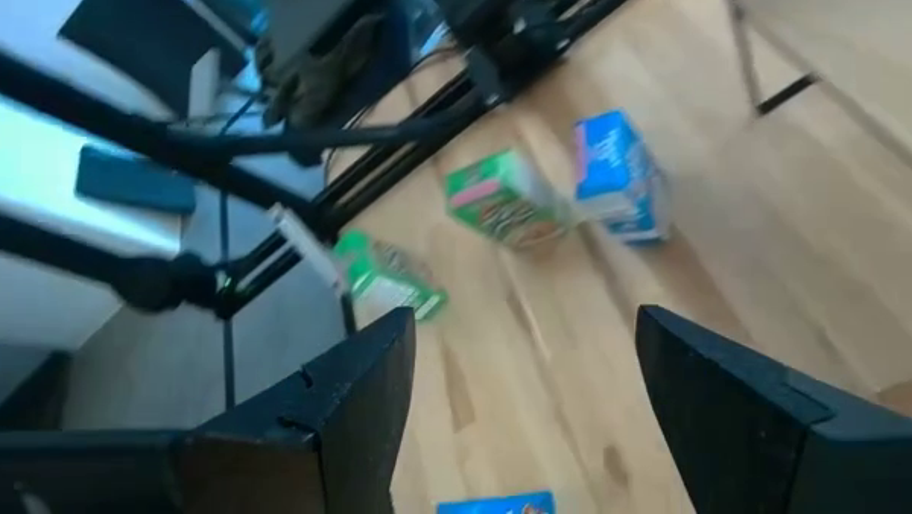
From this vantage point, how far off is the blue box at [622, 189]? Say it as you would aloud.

Thirty-seven centimetres

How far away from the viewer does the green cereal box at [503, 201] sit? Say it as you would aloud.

Forty-six centimetres

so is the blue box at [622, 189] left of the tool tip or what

No

